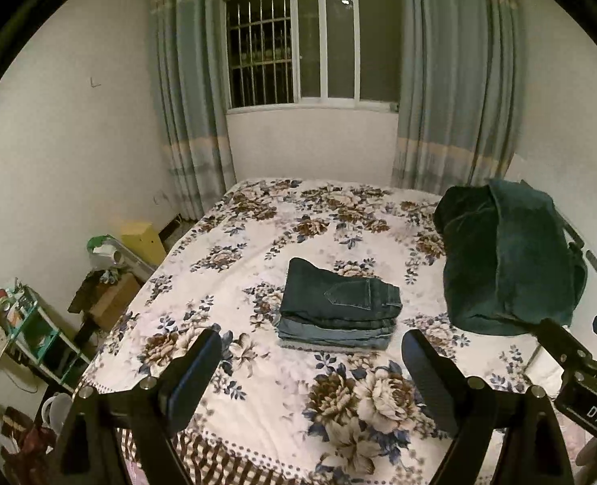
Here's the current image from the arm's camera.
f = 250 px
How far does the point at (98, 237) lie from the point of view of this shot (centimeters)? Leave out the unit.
127

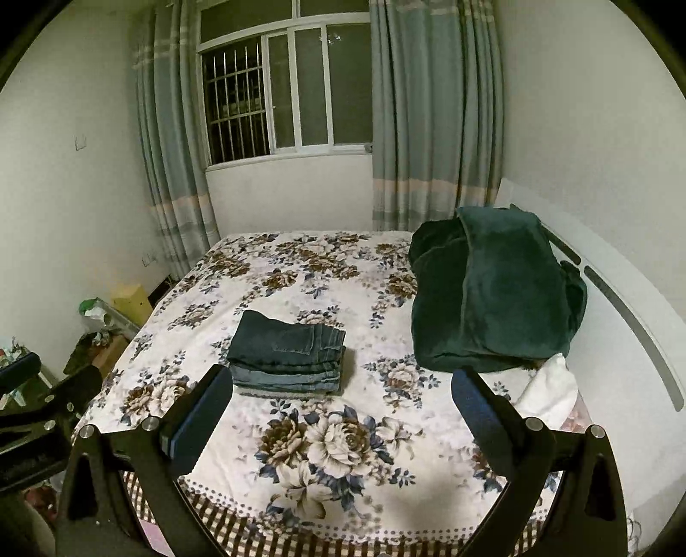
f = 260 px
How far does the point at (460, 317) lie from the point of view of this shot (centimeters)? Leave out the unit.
76

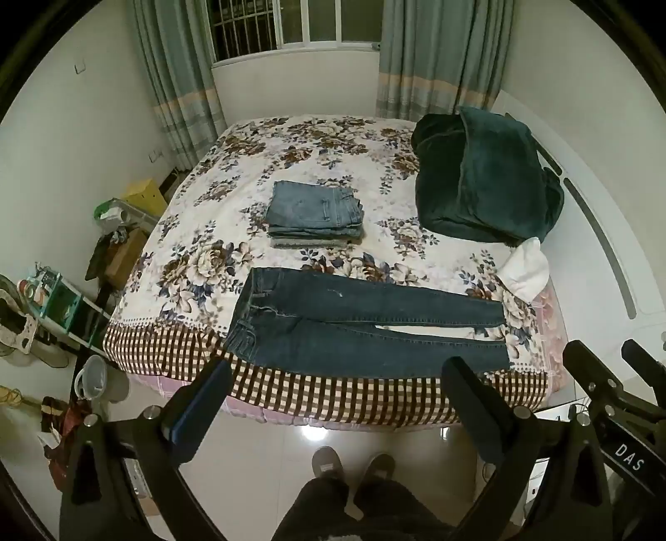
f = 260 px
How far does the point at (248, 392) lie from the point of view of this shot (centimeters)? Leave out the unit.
64

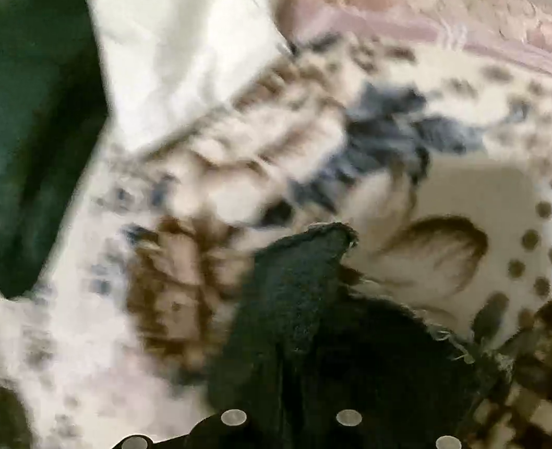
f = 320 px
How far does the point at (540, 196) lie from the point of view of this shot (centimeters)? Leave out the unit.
13

